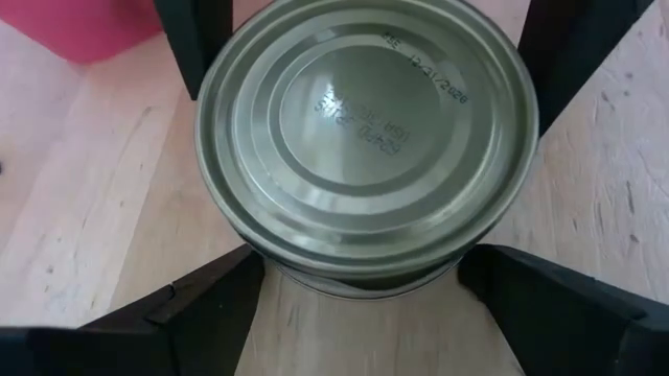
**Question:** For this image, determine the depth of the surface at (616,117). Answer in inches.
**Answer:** The depth is 4.5 in.

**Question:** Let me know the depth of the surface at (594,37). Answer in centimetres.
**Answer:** 7.5 cm or so.

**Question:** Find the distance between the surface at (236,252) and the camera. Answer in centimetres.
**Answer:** The surface at (236,252) sits about 9.6 cm away.

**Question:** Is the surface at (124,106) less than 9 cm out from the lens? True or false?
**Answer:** false

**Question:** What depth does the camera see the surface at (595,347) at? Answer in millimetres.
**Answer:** Looks like 63 mm.

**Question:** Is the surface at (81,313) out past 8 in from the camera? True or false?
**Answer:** false

